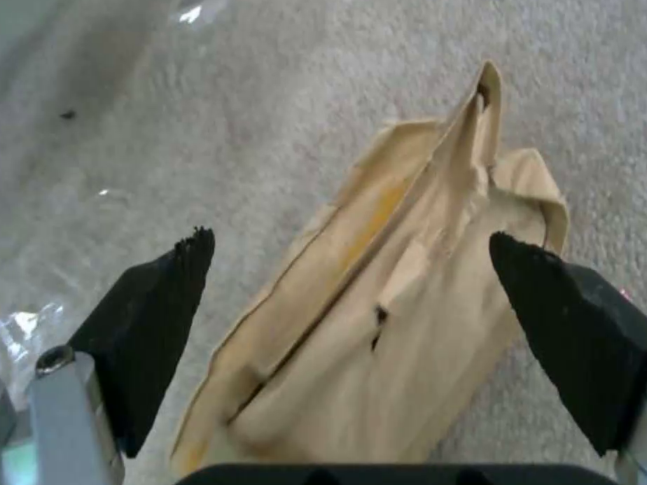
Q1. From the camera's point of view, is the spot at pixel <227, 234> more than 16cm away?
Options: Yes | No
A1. Yes

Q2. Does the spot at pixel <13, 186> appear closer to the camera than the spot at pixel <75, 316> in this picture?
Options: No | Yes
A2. No

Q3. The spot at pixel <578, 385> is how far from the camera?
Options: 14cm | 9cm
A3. 9cm

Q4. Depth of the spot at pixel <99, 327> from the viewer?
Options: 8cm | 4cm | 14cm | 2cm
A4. 8cm

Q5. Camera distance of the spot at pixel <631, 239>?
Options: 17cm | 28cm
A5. 17cm

